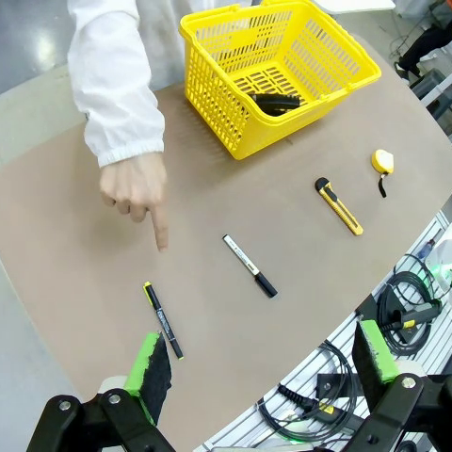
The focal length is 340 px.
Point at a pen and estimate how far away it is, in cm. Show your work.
Pixel: (258, 275)
Endpoints: (224, 236), (273, 295)
Apparent span = sqrt((273 - 224)^2 + (295 - 236)^2) = 77 px
Real span ≈ 13.5 cm
Distance = focal length * real span / apparent span = 340 * 13.5 / 77 = 59.6 cm
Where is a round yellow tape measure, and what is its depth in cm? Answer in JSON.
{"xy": [381, 159], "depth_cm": 75.7}
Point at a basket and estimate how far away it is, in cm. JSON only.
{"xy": [279, 46], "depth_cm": 73.2}
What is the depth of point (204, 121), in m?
0.67
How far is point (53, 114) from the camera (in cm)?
149.0
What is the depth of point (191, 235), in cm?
58.5
